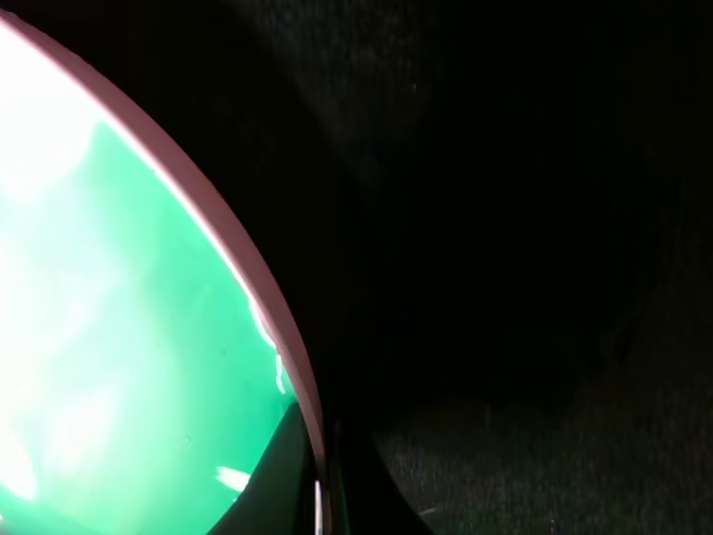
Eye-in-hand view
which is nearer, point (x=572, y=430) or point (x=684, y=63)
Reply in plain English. Pretty sure it's point (x=684, y=63).
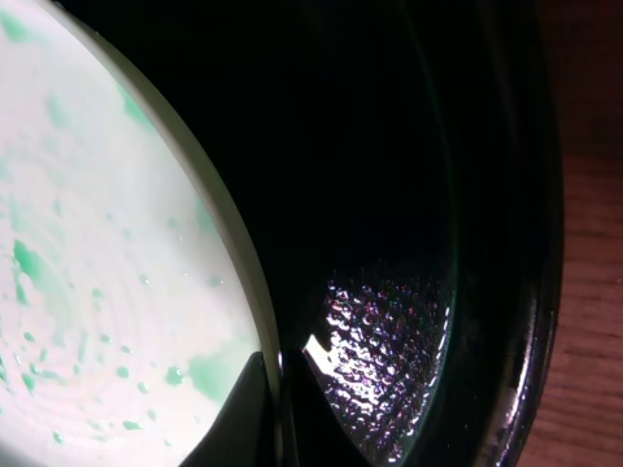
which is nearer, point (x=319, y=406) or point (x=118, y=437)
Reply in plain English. Pretty sure it's point (x=319, y=406).
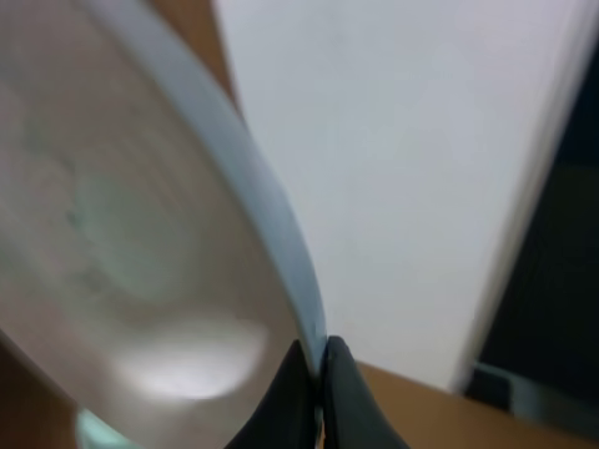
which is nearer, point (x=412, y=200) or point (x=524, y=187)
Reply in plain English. Pretty sure it's point (x=524, y=187).
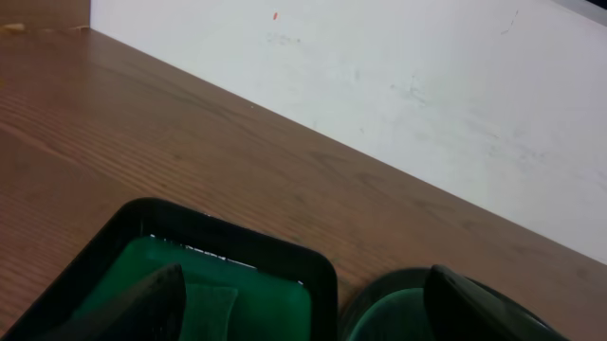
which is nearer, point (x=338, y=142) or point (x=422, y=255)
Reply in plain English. Pretty sure it's point (x=422, y=255).
